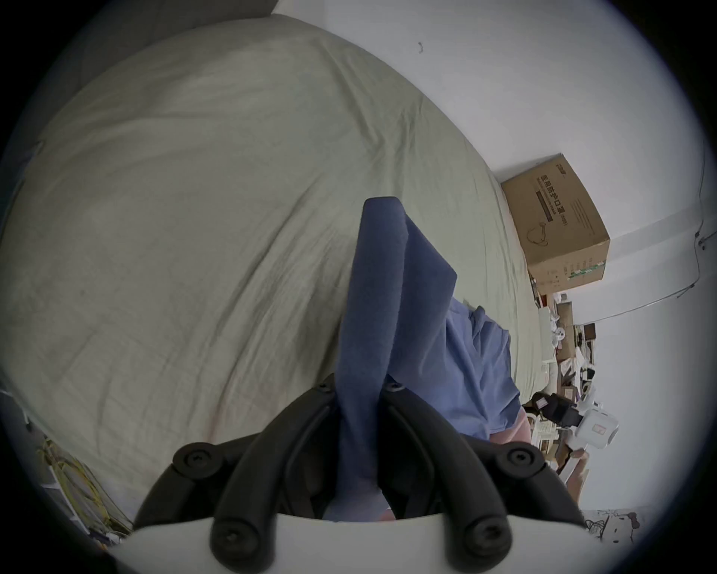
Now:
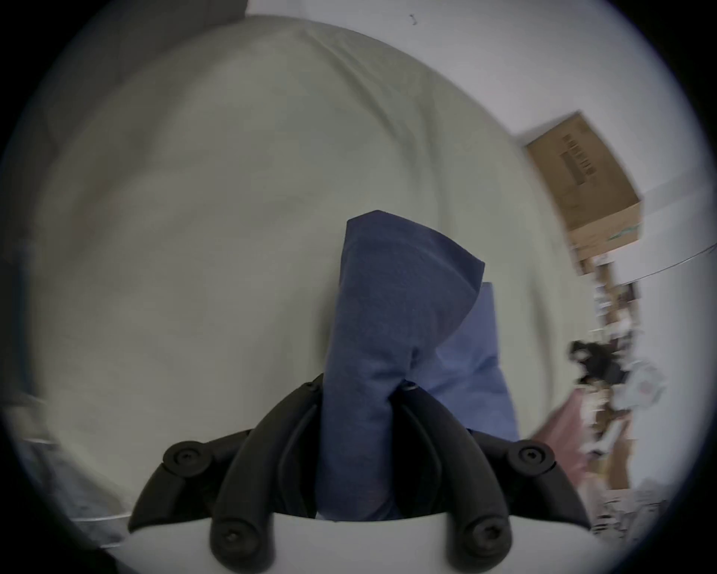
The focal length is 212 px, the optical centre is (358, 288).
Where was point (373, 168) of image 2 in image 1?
[328, 147]
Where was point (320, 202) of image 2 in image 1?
[271, 159]
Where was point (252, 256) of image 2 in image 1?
[201, 182]
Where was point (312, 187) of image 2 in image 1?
[269, 147]
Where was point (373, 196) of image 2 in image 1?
[320, 166]
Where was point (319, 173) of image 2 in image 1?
[278, 139]
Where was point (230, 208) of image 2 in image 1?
[198, 146]
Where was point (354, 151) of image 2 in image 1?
[315, 132]
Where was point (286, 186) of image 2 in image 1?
[247, 141]
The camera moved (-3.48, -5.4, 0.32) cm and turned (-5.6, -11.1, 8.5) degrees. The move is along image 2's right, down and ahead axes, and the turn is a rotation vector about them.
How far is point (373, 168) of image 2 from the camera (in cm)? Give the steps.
In image 1: (328, 147)
Lens distortion: too large to triangulate
Depth by eye ≈ 19.0 cm
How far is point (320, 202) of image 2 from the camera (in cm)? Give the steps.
In image 1: (271, 159)
Lens distortion: too large to triangulate
Depth by eye ≈ 15.8 cm
